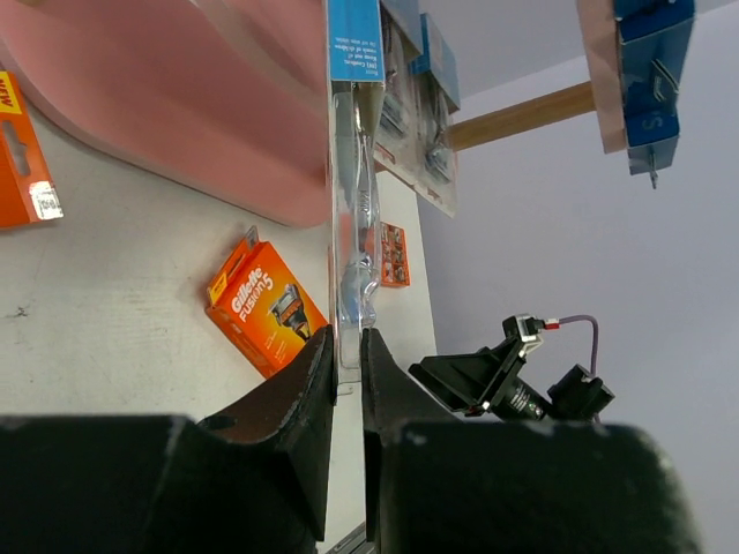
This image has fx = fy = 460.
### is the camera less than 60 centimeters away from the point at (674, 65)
yes

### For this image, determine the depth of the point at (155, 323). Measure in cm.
Looks like 38.1 centimeters.

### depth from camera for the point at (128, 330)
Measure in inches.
The camera is 14.2 inches from the point at (128, 330).

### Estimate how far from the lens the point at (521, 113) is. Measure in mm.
I'd estimate 470 millimeters.

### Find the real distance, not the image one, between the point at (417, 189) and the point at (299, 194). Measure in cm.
The distance is about 17.7 centimeters.

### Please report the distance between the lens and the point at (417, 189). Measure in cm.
The point at (417, 189) sits about 40.9 centimeters away.

